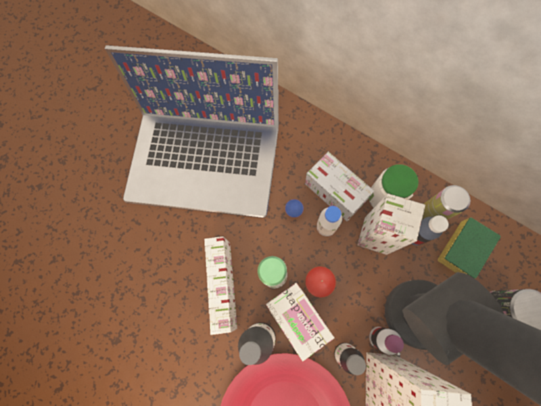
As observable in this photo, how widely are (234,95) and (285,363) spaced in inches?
22.23

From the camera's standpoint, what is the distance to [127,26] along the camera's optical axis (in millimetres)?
961

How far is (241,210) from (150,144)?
0.276 m

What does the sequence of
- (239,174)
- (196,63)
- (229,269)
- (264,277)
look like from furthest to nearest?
(239,174) → (229,269) → (196,63) → (264,277)

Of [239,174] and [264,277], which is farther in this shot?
[239,174]

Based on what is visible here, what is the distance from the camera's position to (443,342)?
0.523 m

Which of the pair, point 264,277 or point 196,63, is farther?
point 196,63

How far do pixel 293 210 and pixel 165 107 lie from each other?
38.8cm

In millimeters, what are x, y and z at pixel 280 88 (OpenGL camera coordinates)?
(26, 285, -887)

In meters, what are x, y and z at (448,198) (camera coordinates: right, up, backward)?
(0.331, 0.008, -0.657)

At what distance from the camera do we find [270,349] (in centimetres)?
59.0

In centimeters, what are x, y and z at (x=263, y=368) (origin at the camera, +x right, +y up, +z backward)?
(-1.4, -32.9, -70.5)

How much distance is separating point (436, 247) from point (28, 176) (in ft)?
3.156

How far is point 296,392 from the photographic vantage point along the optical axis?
2.302 feet

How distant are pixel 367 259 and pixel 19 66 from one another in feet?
3.345

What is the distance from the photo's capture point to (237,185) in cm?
81.3

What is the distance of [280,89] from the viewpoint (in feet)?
2.910

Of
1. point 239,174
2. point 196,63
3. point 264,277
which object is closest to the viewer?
point 264,277

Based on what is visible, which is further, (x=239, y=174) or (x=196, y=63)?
(x=239, y=174)

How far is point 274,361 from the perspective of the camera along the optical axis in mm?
705

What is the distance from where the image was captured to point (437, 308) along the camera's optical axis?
54.5cm

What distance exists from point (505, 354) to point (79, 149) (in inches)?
36.51

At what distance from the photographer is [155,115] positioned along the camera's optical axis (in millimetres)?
867
